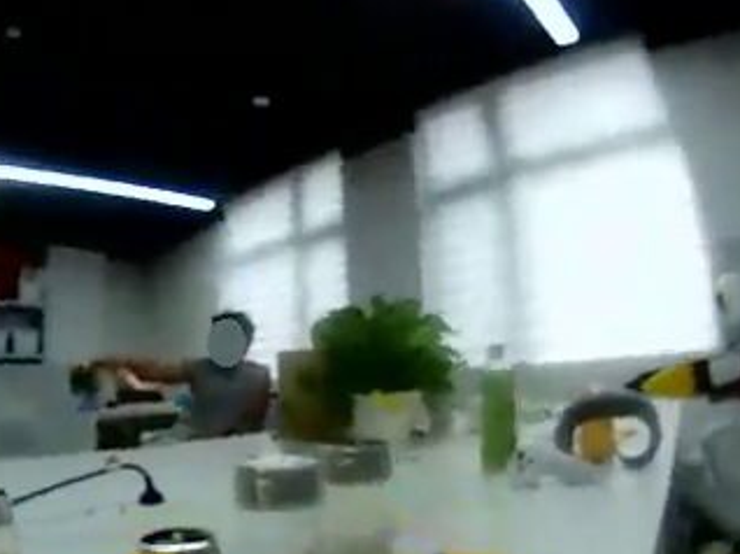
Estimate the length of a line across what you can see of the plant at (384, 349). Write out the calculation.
Real span ≈ 31.0 cm
Opposite edges: (320, 360), (444, 339)
Span in the image = √((444 - 320)² + (360 - 339)²) = 126 px
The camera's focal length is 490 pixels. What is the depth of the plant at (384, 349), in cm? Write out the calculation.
Depth = focal length · real span / span in the image = 490 · 31.0 / 126 = 120.6 cm
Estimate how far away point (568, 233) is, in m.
2.329
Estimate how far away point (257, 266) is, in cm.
434.3
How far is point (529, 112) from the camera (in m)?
2.447
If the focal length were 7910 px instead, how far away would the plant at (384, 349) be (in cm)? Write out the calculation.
Depth = focal length · real span / span in the image = 7910 · 31.0 / 126 = 1946.1 cm
